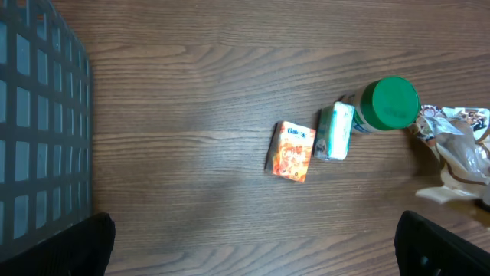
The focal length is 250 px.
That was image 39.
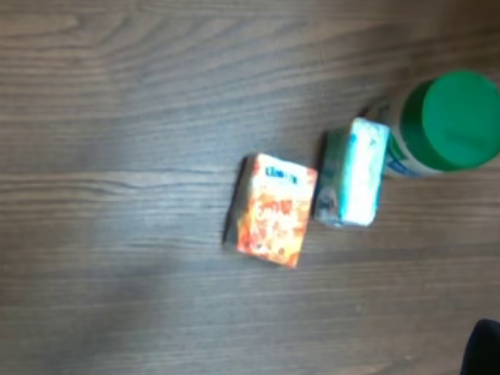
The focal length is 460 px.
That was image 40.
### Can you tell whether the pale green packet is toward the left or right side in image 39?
Right

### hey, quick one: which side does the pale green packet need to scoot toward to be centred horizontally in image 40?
Left

